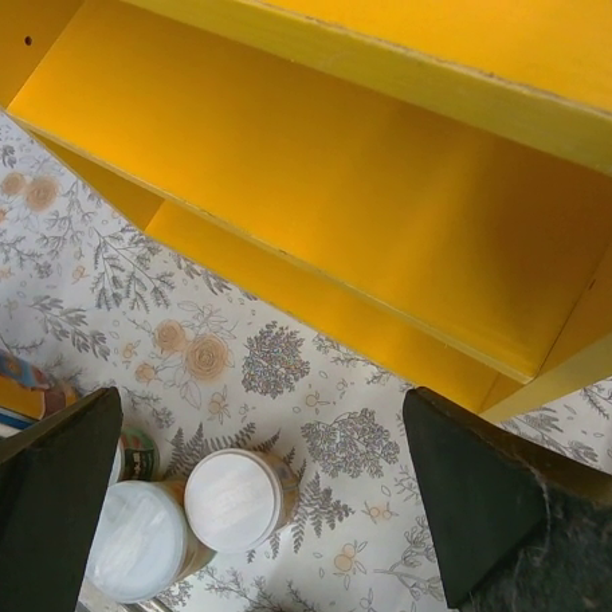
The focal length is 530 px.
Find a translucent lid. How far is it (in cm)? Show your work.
Pixel: (142, 530)
Opposite edges: (124, 601), (155, 485)
Size in the image = √((155 - 124)² + (601 - 485)²) = 120 px
Actual size ≈ 7.4 cm
Depth = focal length · actual size / size in the image = 530 · 7.4 / 120 = 32.7 cm
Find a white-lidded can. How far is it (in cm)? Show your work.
Pixel: (240, 490)
Opposite edges: (232, 553), (249, 451)
Size in the image = √((249 - 232)² + (553 - 451)²) = 103 px
Actual size ≈ 6.5 cm
Depth = focal length · actual size / size in the image = 530 · 6.5 / 103 = 33.4 cm
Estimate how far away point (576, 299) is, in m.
0.208
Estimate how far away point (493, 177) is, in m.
0.230
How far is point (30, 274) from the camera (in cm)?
51.9
